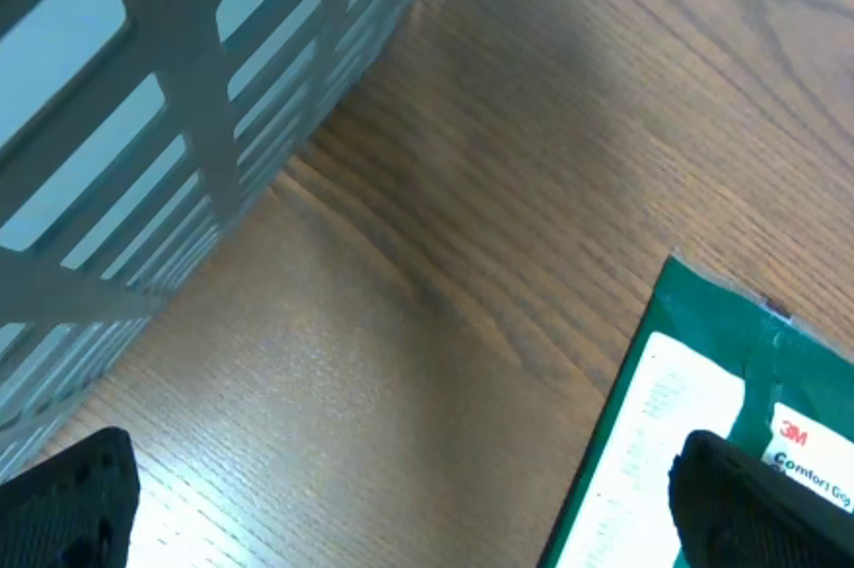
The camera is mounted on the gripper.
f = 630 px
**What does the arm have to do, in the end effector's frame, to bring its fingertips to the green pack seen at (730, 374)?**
Right: 16.1 centimeters / down: 11.9 centimeters / forward: 17.4 centimeters.

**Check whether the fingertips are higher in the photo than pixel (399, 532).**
Yes.

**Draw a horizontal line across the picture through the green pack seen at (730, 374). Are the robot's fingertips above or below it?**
Below.

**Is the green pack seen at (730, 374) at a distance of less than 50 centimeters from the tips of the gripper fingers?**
Yes.

